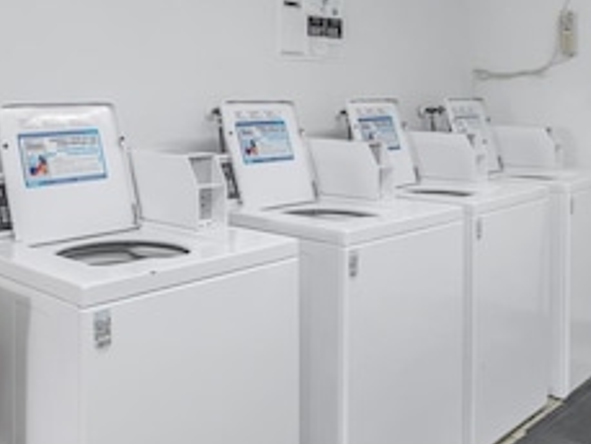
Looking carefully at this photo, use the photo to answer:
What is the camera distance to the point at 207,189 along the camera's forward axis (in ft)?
6.84

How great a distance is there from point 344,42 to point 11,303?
7.06ft

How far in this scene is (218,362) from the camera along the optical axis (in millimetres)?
1682

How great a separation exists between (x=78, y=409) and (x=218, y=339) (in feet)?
1.17

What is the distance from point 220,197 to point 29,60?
0.73 metres

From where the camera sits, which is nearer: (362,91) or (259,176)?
(259,176)

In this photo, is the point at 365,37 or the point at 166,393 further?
the point at 365,37

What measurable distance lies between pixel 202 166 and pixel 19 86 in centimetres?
61

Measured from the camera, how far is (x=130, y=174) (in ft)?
7.26

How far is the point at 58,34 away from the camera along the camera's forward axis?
7.16ft

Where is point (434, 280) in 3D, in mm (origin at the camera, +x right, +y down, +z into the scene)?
(414, 167, 2338)

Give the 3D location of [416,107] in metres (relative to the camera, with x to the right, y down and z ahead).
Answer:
(0.61, -0.61, 3.83)

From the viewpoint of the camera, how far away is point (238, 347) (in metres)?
1.73

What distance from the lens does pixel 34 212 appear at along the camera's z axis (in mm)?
1931

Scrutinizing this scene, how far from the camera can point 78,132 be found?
2109mm

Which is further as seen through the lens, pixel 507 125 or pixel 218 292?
pixel 507 125

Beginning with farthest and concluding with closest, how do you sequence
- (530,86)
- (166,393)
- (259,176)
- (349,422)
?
1. (530,86)
2. (259,176)
3. (349,422)
4. (166,393)

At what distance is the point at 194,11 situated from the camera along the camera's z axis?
8.58 ft

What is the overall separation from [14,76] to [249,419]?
1196 mm

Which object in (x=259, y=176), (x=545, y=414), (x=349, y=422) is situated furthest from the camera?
(x=545, y=414)

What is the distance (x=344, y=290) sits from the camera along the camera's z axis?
201 cm

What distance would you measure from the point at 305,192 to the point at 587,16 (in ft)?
6.65

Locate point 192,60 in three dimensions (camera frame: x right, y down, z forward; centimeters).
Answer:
(-39, -60, 263)
